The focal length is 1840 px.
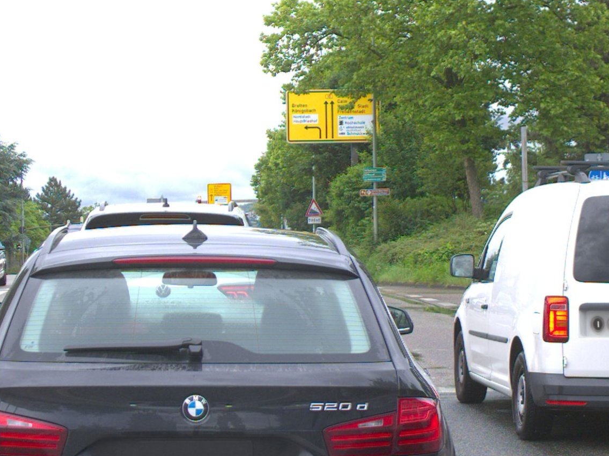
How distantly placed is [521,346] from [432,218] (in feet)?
157

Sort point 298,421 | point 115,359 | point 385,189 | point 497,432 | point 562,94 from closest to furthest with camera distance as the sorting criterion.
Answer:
point 298,421, point 115,359, point 497,432, point 562,94, point 385,189

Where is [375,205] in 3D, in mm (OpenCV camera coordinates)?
(2557, -798, 66218)

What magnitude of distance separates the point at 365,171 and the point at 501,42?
14.3 m

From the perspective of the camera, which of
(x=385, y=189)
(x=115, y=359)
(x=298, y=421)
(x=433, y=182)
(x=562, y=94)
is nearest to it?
(x=298, y=421)

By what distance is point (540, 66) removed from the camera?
53997 millimetres

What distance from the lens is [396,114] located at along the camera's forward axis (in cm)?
7059

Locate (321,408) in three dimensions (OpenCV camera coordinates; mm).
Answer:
(52, 548, 5629)

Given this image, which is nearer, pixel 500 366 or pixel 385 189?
pixel 500 366

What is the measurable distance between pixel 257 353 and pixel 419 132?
60.0 metres

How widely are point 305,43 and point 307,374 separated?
171 feet

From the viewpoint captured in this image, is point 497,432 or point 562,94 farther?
point 562,94

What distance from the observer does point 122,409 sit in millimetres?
5623

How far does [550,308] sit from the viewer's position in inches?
487

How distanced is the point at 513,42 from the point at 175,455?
162 feet

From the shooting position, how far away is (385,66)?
2176 inches

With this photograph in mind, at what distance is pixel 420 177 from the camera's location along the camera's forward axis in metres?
65.0

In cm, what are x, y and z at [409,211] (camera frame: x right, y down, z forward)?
(348, -54, 6120)

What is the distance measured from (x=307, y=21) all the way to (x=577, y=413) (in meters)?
45.4

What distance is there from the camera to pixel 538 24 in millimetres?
53205

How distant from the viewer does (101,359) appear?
6502mm

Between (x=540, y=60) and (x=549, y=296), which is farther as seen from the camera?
(x=540, y=60)

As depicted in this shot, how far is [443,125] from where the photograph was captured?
6054 centimetres
